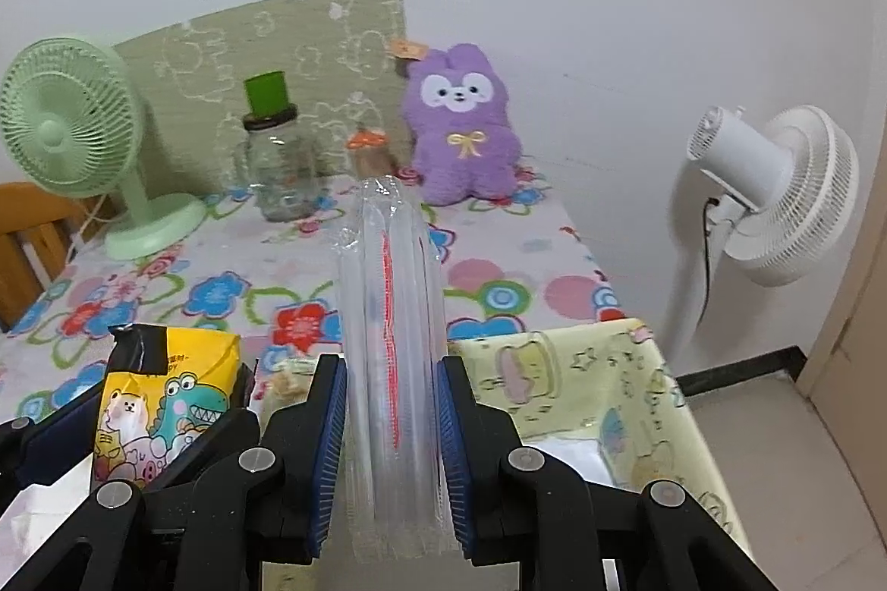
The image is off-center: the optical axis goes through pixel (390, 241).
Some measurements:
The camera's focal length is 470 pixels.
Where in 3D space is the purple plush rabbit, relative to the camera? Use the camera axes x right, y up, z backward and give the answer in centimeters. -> [9.2, 12.8, -54.2]
